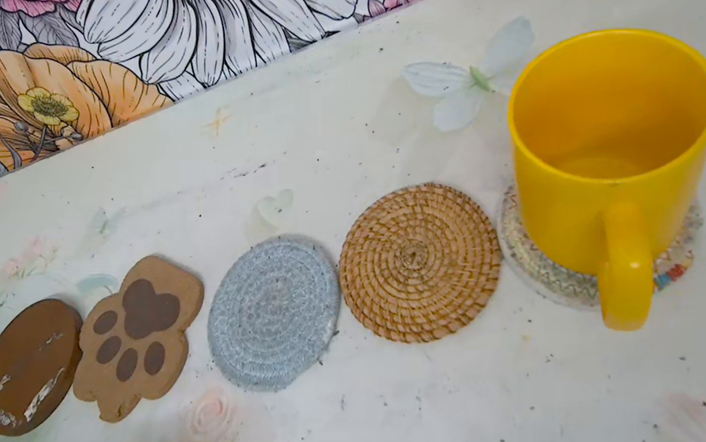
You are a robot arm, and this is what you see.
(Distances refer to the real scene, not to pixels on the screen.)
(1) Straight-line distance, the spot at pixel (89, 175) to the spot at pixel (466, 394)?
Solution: around 44.8 centimeters
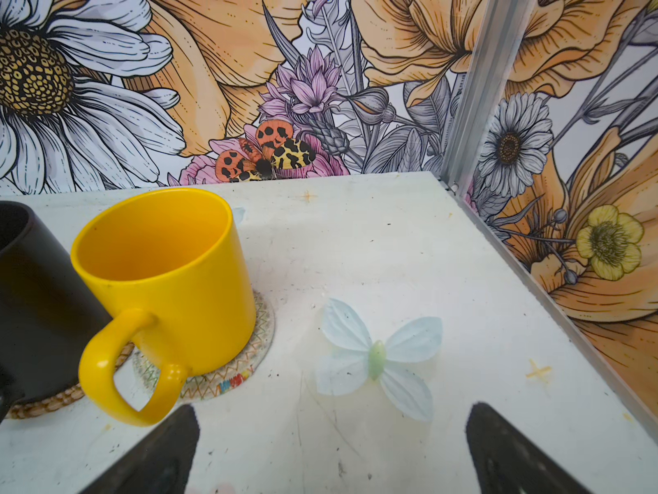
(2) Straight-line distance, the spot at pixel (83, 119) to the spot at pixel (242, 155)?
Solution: around 19.5 centimeters
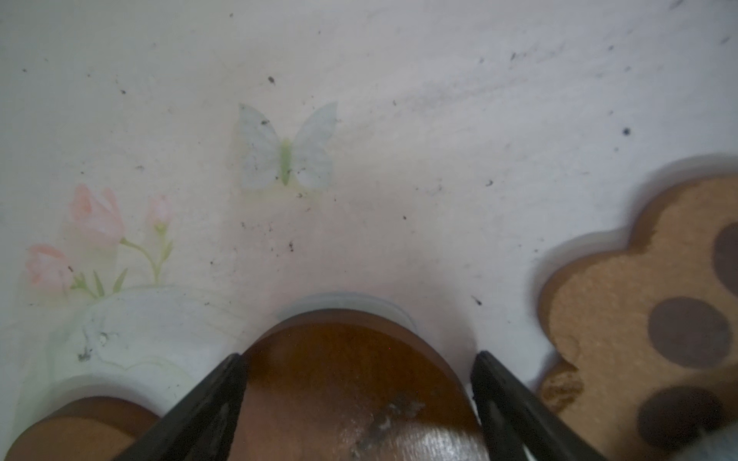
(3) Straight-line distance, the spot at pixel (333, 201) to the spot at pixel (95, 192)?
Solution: around 10.9 centimeters
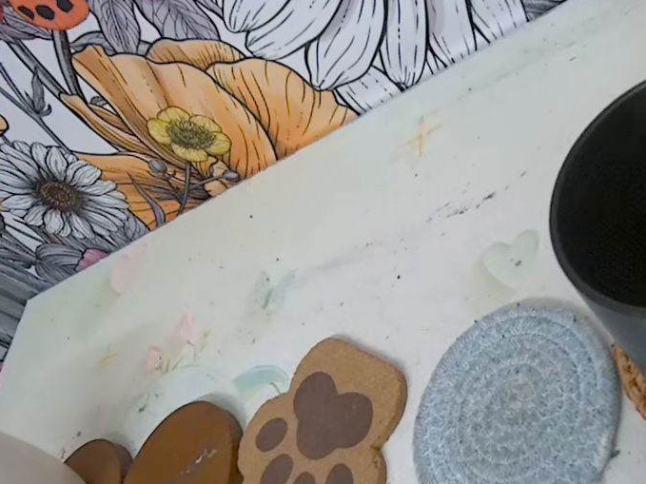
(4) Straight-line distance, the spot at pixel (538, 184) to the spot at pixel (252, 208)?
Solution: around 26.7 centimeters
